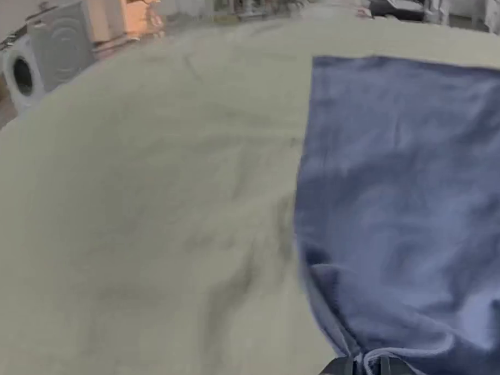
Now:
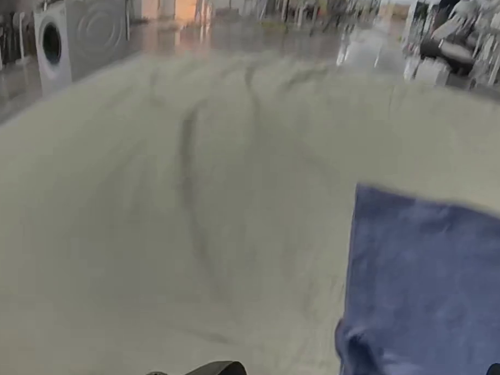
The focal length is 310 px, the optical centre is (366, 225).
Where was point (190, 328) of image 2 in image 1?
[213, 120]
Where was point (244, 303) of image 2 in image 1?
[244, 107]
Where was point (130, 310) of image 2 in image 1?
[172, 126]
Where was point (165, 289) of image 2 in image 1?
[194, 113]
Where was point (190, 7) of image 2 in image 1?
[139, 22]
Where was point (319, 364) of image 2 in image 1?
[291, 117]
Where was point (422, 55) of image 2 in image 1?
[374, 15]
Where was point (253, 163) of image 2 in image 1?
[238, 66]
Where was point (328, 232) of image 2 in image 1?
[292, 79]
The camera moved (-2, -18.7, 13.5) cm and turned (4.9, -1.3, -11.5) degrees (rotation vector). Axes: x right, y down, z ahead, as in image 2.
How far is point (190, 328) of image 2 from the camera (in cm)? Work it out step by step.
Match in image 1: (213, 120)
Lens distortion: too large to triangulate
Depth by eye ~ 17.8 cm
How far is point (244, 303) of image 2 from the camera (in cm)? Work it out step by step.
Match in image 1: (244, 107)
Lens distortion: too large to triangulate
Depth by eye ~ 20.2 cm
